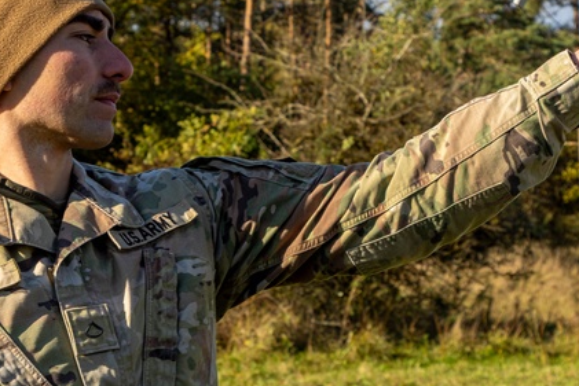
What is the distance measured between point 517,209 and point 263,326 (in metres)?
3.58

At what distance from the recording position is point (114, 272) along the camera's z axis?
2054mm

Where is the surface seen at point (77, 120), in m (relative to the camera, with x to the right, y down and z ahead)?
(-0.39, -0.14, 2.13)

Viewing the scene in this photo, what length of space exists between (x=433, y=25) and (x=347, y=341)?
16.1ft

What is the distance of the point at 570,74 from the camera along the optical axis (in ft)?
7.08

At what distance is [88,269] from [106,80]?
1.31 ft

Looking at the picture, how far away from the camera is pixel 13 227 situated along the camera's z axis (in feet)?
6.66

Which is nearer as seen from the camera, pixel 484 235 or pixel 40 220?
pixel 40 220

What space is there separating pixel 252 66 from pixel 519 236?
13.5m

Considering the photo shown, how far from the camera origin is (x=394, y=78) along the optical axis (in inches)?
492

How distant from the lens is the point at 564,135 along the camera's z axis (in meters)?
2.20

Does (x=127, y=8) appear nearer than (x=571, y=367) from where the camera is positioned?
No

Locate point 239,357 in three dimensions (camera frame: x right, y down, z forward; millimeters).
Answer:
(-494, 1660, 11302)

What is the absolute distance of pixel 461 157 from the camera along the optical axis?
7.21ft

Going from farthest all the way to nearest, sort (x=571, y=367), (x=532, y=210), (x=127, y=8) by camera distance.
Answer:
1. (x=127, y=8)
2. (x=532, y=210)
3. (x=571, y=367)

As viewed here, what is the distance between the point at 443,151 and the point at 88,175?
2.36 feet

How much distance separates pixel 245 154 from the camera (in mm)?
13536

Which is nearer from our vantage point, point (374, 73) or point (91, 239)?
point (91, 239)

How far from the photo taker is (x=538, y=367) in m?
11.4

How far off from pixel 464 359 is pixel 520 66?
47.0ft

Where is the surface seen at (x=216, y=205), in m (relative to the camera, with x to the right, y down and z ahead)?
(-0.15, 0.03, 2.29)

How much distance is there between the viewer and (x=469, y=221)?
2.24 m

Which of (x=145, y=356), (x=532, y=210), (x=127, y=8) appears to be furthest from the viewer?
(x=127, y=8)
